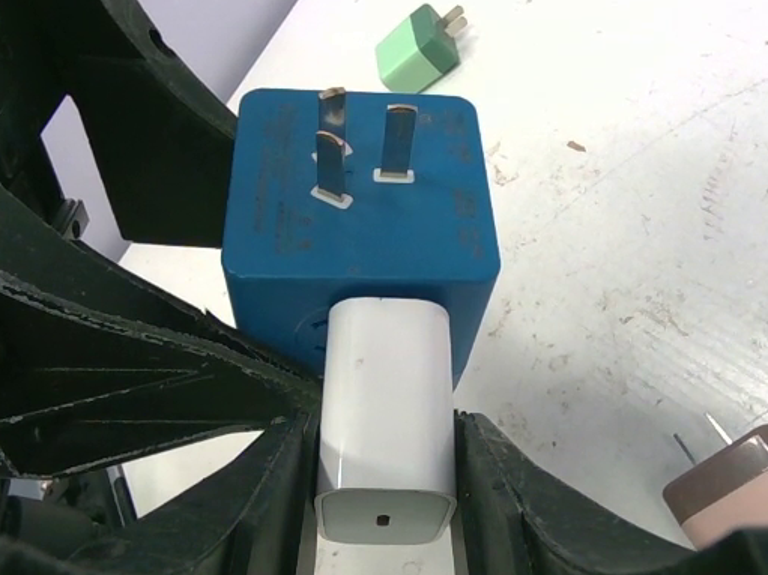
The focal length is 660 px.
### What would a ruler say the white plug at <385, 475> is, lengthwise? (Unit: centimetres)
5.0 centimetres

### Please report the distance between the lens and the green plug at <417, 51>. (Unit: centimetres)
39.1 centimetres

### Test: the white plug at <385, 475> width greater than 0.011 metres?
yep

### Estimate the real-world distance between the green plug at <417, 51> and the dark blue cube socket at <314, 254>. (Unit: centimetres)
29.9 centimetres

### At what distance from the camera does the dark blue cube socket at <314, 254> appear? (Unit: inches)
5.4 inches

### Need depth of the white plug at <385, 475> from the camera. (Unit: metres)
0.118 metres

